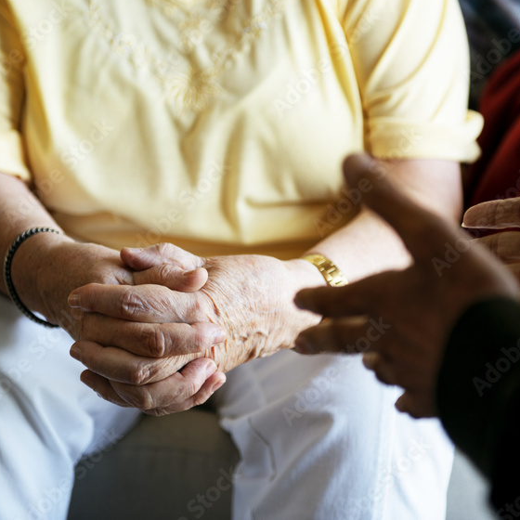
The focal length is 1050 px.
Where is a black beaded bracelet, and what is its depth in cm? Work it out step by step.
Position in the image: (8, 274)
Opposite edges: (22, 232), (25, 315)
Span in the image = sqrt((25 - 22)^2 + (315 - 232)^2) = 83 px
Physical span ≈ 5.8 cm
Distance from the camera = focal length * physical span / span in the image = 1050 * 5.8 / 83 = 73.4 cm
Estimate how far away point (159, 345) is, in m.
0.65
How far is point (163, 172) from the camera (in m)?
0.77
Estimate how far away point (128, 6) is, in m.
0.80
